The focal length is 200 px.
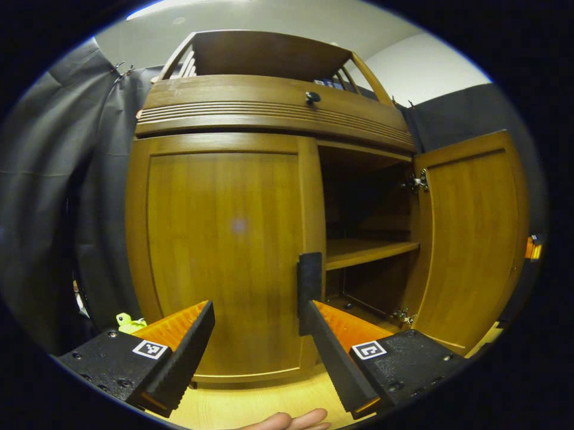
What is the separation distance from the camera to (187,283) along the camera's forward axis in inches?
7.77

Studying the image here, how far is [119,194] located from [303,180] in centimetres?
61.0

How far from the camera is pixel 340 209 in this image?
2.190 feet

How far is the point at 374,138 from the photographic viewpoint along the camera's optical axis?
0.302 metres

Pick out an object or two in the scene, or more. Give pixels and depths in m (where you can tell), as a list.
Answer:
- wooden shoe cabinet [274,114]: 0.246 m
- table [251,402]
- inner shelf [366,251]: 0.346 m

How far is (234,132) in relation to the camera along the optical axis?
0.233 metres

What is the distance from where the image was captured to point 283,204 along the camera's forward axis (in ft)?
0.803

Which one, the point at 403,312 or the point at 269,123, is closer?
the point at 269,123

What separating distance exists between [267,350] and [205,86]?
19.36 inches

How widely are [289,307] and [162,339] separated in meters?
0.200

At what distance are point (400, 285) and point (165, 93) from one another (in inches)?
26.73

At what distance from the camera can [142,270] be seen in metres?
0.174

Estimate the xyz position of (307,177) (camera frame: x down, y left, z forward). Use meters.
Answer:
(-0.059, -0.028, 0.256)

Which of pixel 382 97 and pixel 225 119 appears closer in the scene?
pixel 225 119

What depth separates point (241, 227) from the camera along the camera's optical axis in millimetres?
225

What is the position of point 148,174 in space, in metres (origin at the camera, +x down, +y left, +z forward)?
(-0.059, 0.169, 0.186)

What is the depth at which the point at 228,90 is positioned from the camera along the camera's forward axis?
0.230 m

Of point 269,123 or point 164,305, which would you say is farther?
point 269,123
